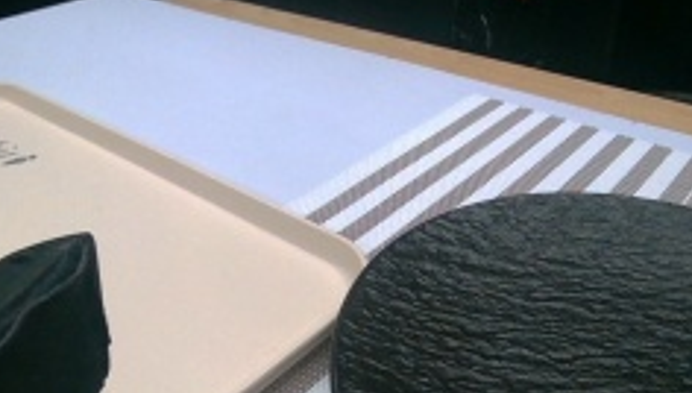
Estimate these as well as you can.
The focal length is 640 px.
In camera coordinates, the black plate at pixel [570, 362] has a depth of 22.9 cm.
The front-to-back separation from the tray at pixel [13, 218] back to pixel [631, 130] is 7.6 cm.
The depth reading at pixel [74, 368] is 7.7 cm.
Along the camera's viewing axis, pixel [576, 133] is 40.5 cm out.
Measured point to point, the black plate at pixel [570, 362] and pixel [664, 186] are 16.3 cm apart.
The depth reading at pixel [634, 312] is 24.9 cm.
